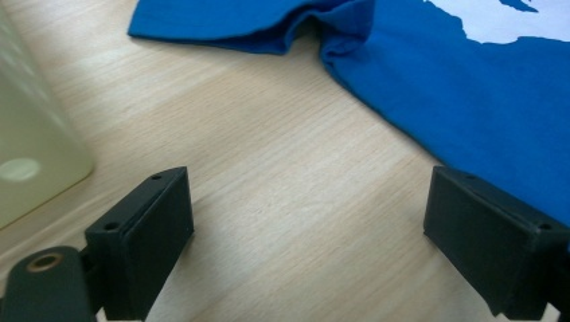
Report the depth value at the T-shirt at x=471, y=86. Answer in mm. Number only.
130
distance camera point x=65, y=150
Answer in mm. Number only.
95
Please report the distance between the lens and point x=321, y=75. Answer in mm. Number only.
135
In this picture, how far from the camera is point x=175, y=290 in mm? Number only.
93
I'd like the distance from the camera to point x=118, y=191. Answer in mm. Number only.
108
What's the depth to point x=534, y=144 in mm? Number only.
117
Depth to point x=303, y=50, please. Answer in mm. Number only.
142
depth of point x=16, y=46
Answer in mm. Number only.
120
